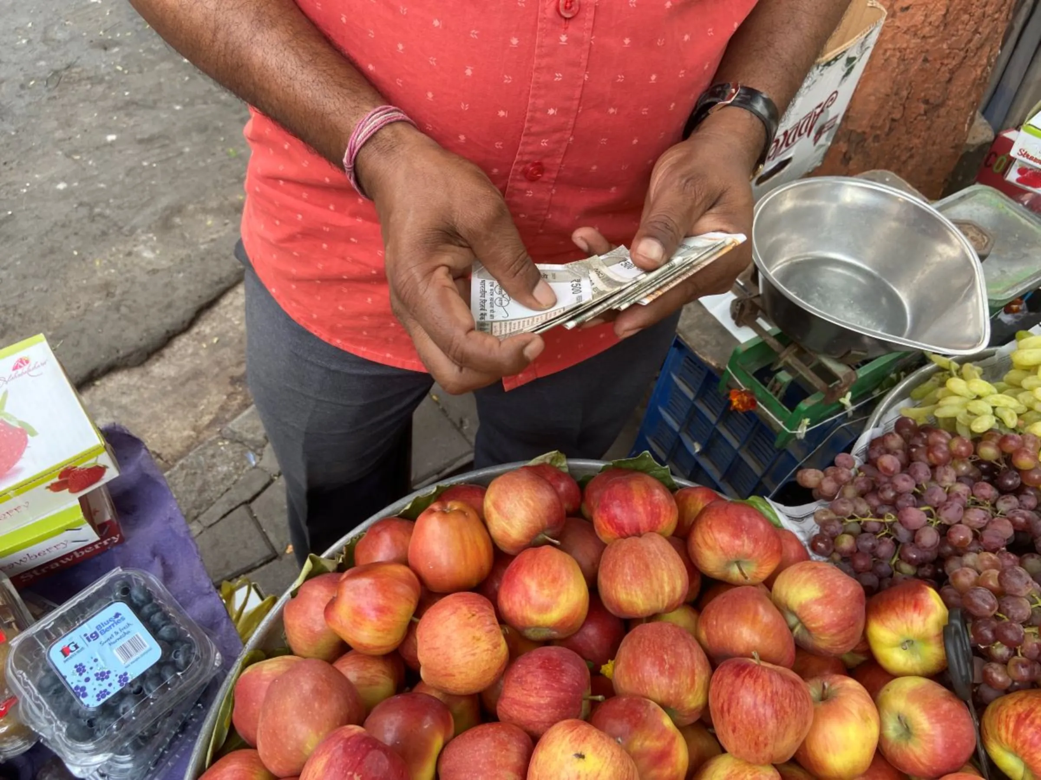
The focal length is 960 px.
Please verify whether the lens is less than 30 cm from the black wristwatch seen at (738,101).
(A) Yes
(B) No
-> (B)
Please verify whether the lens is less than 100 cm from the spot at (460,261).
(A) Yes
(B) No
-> (A)
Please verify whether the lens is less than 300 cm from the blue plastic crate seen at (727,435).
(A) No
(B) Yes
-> (B)
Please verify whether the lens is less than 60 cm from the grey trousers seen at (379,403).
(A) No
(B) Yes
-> (A)
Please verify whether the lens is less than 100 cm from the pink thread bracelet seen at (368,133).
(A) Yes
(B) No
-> (A)
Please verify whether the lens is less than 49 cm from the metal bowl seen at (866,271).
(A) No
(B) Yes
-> (A)
